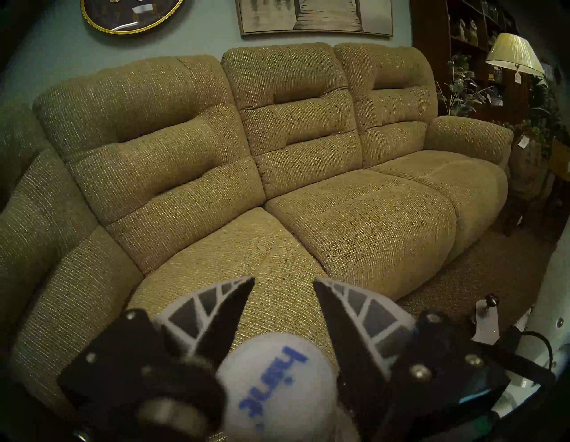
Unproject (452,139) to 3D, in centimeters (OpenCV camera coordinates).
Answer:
(98.7, -47.0, 112.4)

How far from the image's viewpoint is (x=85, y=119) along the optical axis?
1.663ft

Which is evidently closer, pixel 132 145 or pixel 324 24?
pixel 132 145

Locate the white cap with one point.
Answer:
(277, 395)

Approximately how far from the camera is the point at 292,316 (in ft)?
1.536

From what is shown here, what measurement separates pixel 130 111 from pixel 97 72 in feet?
0.591

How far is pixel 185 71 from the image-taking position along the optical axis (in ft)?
2.351

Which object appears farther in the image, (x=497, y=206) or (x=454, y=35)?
(x=454, y=35)

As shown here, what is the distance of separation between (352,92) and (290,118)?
1.321ft

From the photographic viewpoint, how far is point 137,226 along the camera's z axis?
636 mm

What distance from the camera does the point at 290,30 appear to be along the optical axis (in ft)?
3.718

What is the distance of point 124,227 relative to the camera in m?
0.614

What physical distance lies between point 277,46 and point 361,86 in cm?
47.4

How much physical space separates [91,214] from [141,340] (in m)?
0.692

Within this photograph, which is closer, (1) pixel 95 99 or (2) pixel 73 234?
(2) pixel 73 234

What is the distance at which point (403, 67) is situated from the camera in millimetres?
1100

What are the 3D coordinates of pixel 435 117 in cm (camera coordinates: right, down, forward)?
(99.7, -67.4, 127.1)

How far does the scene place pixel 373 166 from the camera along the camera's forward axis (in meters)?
1.139
